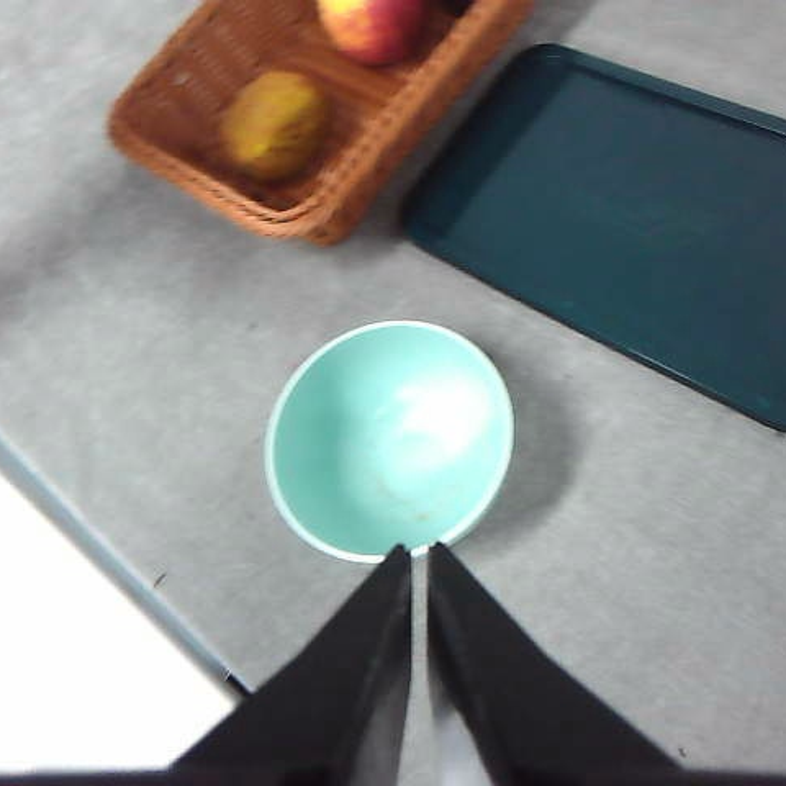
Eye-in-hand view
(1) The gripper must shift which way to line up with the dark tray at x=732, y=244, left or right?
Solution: right
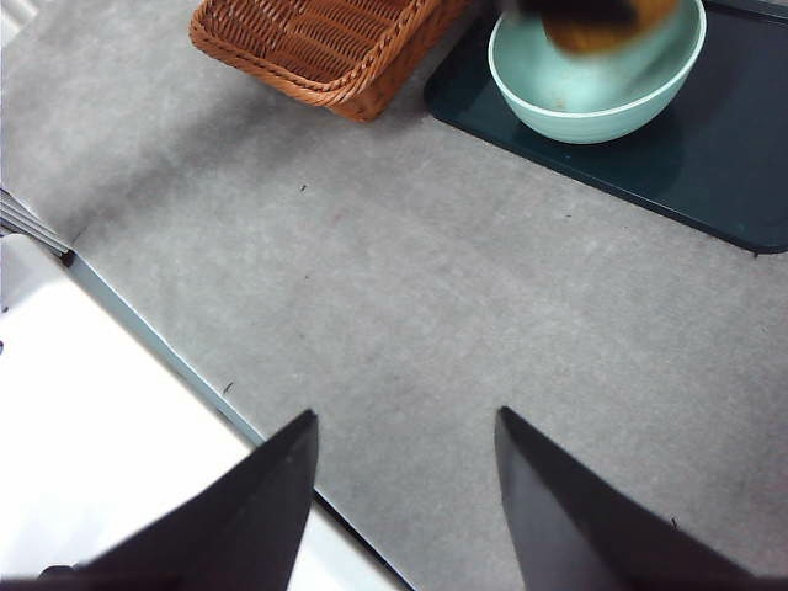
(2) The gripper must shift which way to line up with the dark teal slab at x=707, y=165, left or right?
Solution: right
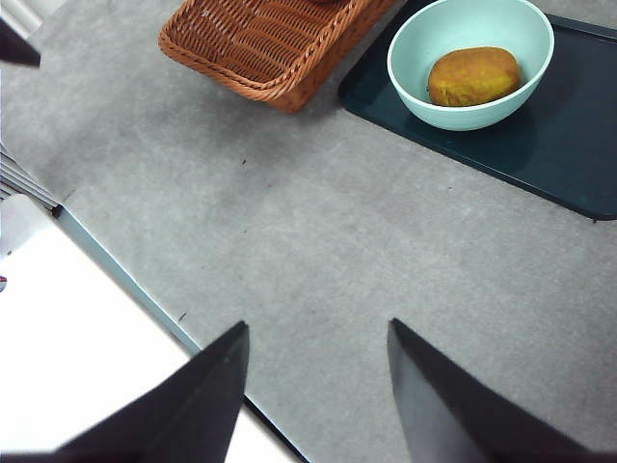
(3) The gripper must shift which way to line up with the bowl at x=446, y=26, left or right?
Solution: right
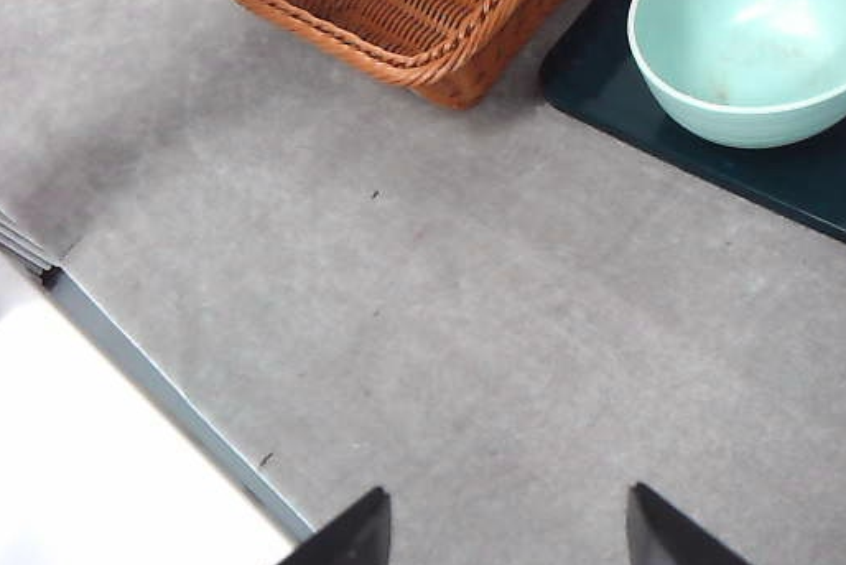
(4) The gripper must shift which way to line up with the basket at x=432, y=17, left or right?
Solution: left
